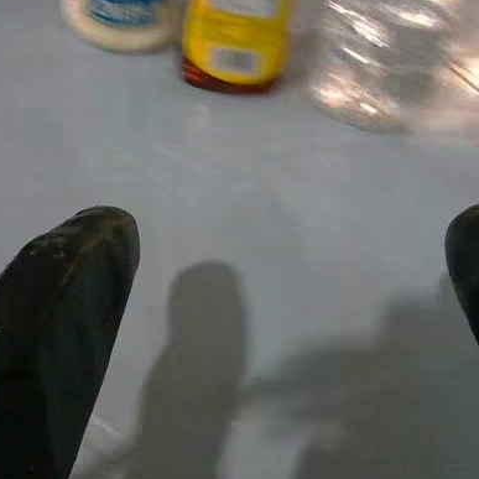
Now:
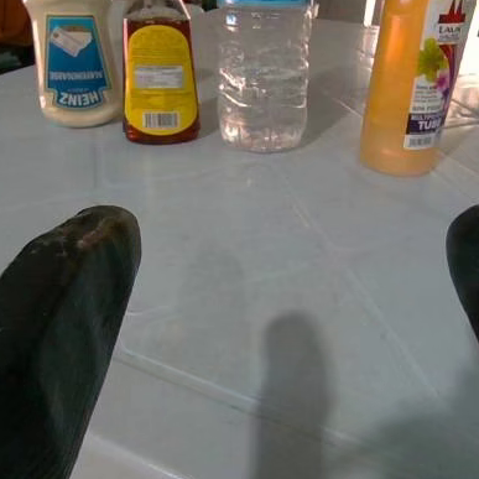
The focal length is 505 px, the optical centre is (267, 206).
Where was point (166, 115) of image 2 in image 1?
[244, 55]
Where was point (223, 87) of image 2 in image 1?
[332, 24]
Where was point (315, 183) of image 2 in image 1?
[445, 186]
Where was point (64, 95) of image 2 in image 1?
[103, 3]
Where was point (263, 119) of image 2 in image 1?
[378, 80]
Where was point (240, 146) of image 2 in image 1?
[337, 114]
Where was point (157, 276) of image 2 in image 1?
[245, 330]
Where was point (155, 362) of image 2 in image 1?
out of view
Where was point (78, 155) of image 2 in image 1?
[115, 92]
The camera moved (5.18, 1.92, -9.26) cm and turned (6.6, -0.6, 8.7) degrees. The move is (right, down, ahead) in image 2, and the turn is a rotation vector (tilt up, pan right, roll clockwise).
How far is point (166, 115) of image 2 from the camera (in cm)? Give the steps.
Match in image 1: (244, 55)
Lens distortion: small
Corrected for the turn = (244, 55) rotated by (-6.6, 0.6, -8.7) degrees = (232, 121)
Disparity in x = 232 - 166 = 66 px
Pixels from centre = 232 - 267 = -35 px
Depth = (focal length * move right - pixels from centre * move ahead) / disparity = (505 * 5.18 - (-35) * (-9.26)) / 66 = (2615.9 - 324.1) / 66 = 2291.8 / 66 = 34.7 cm
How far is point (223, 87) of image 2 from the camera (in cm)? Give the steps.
Match in image 1: (332, 24)
Lens distortion: small
Corrected for the turn = (332, 24) rotated by (-6.6, 0.6, -8.7) degrees = (312, 79)
Disparity in x = 312 - 223 = 89 px
Pixels from centre = 312 - 267 = 45 px
Depth = (focal length * move right - pixels from centre * move ahead) / disparity = (505 * 5.18 - 45 * (-9.26)) / 89 = (2615.9 - (-416.7)) / 89 = 3032.6 / 89 = 34.1 cm
